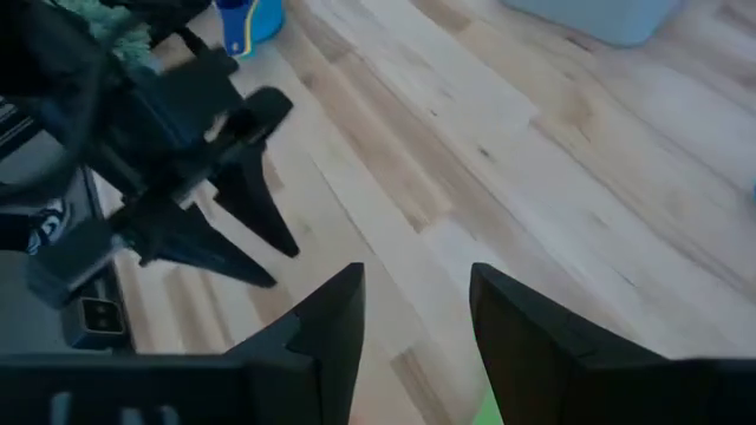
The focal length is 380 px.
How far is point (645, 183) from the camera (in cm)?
32.6
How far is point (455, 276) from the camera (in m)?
0.342
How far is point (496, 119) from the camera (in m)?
0.393
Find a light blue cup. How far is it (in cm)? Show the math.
Pixel: (255, 24)
Opposite edges: (223, 28), (279, 28)
Size in the image = 279 - 223 = 56 px
Actual size ≈ 7.5 cm
Distance = focal length × actual size / size in the image = 380 × 7.5 / 56 = 50.9 cm
